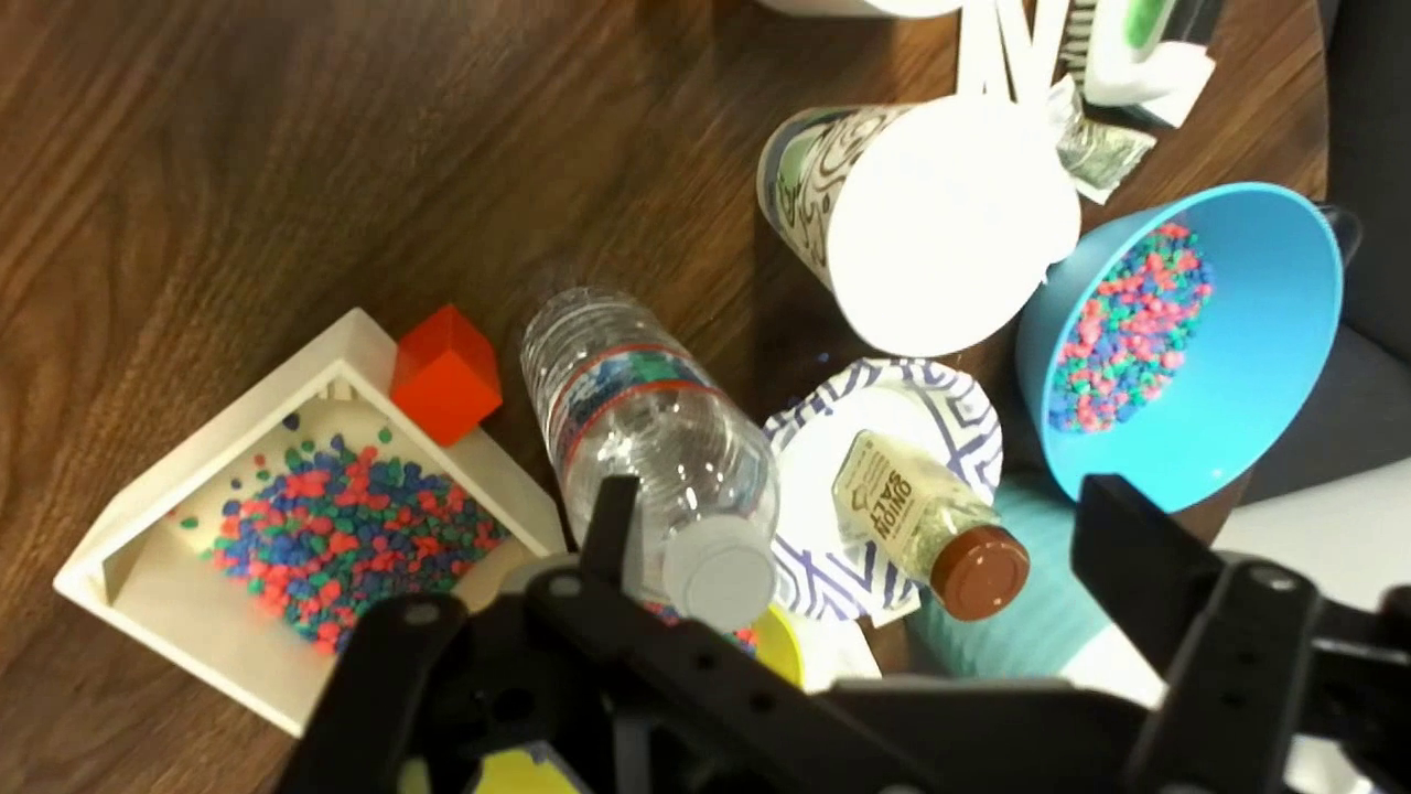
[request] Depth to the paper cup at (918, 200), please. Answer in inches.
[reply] around 10.5 in
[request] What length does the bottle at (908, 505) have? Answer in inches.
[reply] around 4.4 in
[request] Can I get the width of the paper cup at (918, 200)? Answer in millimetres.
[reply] around 84 mm
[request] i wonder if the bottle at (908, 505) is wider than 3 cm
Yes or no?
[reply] yes
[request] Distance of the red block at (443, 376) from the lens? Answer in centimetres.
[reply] around 30.1 cm
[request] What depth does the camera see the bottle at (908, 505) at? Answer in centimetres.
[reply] around 38.2 cm
